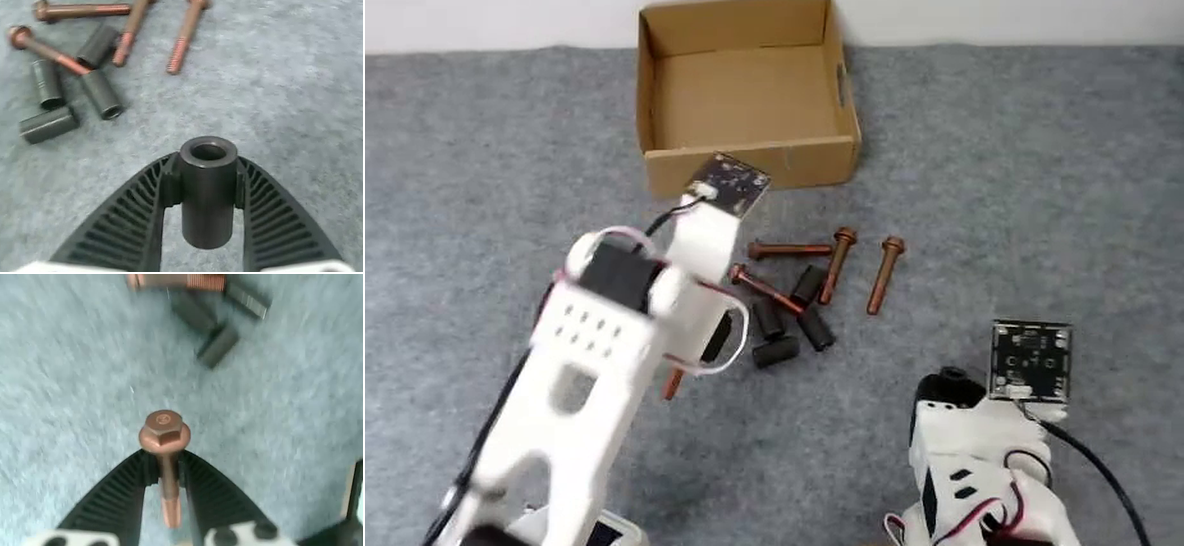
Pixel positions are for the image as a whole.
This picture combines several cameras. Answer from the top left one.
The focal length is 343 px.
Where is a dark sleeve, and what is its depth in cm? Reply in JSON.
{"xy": [206, 191], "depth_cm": 12.0}
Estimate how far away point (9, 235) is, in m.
0.221
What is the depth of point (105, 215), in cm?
9.4
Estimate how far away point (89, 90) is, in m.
0.244
